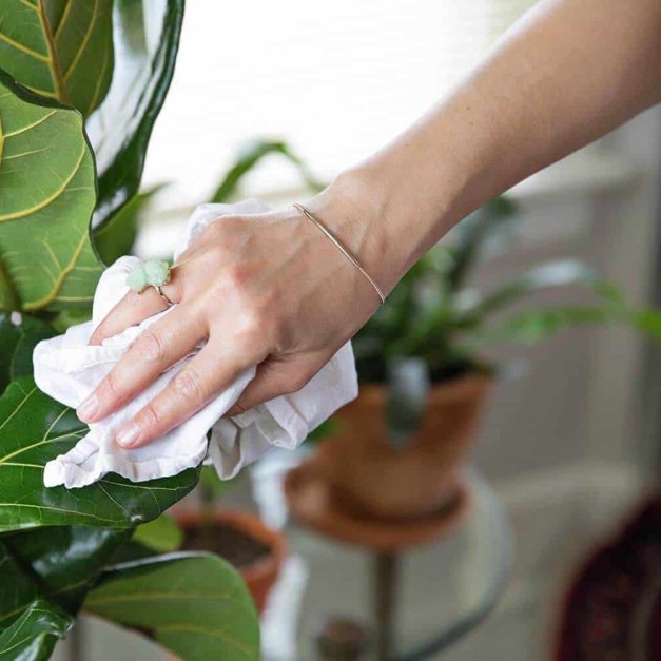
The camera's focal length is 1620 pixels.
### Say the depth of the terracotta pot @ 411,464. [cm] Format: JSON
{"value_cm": 152.8}

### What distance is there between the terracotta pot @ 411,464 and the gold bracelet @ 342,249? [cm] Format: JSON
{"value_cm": 73.3}

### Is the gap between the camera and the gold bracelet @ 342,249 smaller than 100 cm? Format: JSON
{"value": true}

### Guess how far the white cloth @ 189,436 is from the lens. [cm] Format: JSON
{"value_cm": 79.9}

